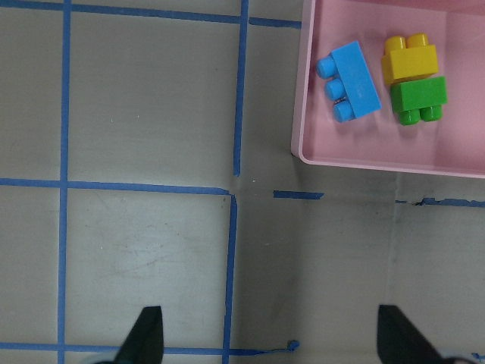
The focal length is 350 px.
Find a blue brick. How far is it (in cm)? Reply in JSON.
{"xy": [352, 86], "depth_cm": 46.9}
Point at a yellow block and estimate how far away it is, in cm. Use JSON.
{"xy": [410, 60], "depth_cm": 46.8}
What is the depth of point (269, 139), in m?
0.502
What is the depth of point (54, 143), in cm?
48.6
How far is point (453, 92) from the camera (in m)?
0.510
